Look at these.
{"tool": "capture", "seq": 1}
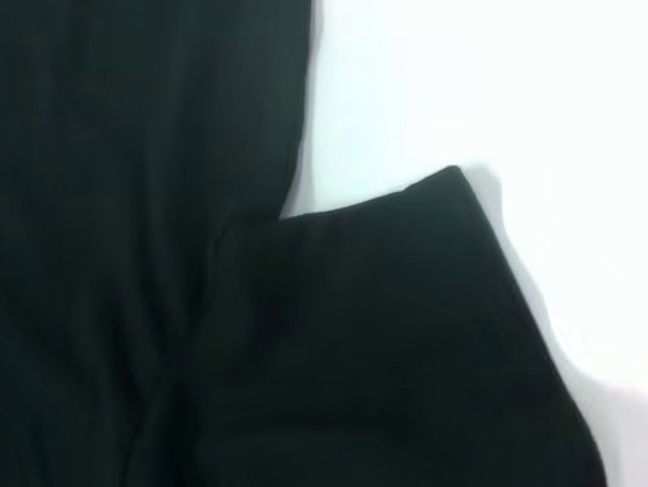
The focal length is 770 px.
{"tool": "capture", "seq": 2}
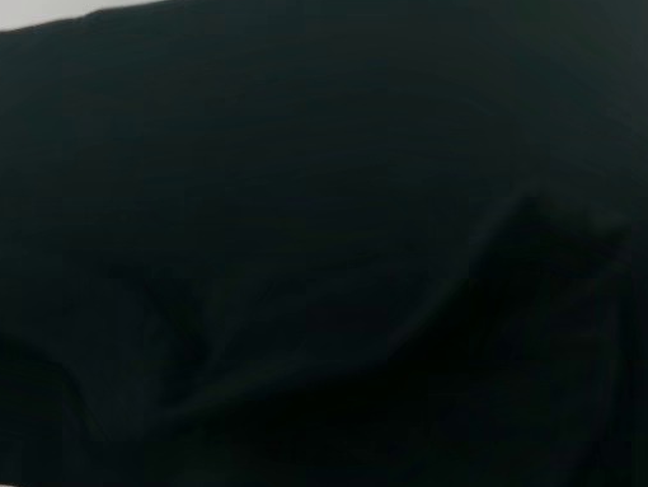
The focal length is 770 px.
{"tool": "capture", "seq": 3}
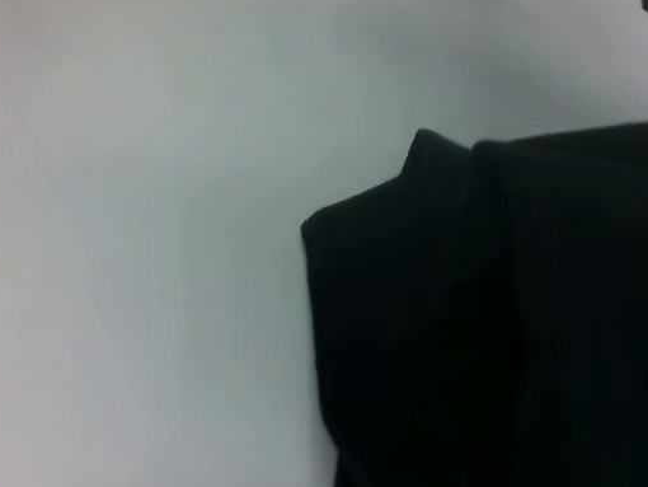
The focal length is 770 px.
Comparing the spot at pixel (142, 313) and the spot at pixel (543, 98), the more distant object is the spot at pixel (543, 98).
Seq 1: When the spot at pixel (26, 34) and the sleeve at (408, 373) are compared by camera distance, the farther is the spot at pixel (26, 34).
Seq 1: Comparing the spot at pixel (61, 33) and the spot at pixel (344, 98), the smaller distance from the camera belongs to the spot at pixel (344, 98).
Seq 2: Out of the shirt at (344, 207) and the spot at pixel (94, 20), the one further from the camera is the spot at pixel (94, 20).
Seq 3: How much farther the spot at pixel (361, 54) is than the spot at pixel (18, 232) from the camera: 2 inches.
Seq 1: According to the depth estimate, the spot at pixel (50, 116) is 13 inches from the camera.
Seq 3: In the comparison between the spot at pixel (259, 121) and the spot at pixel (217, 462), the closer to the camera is the spot at pixel (217, 462).
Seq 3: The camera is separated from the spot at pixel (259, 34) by 12 inches.
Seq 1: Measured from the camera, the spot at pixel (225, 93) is 12 inches away.
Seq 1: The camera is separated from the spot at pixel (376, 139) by 11 inches.
